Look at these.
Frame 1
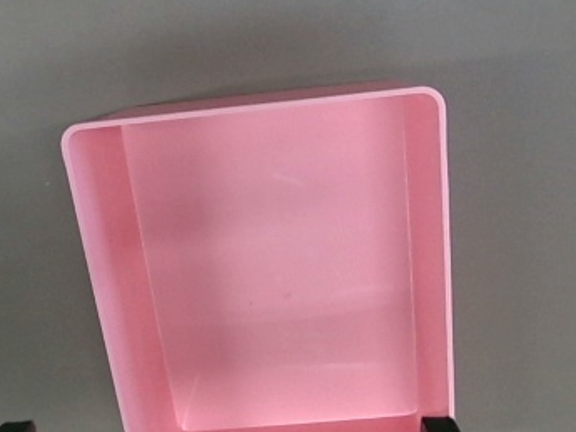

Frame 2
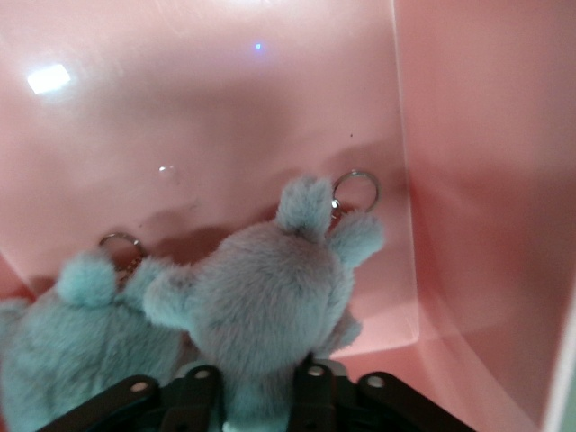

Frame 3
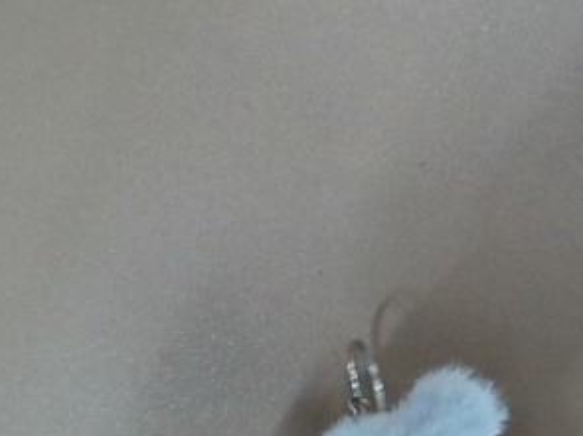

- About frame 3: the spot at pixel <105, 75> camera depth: 20.6 centimetres.
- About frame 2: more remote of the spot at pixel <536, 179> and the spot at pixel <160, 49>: The spot at pixel <160, 49>.
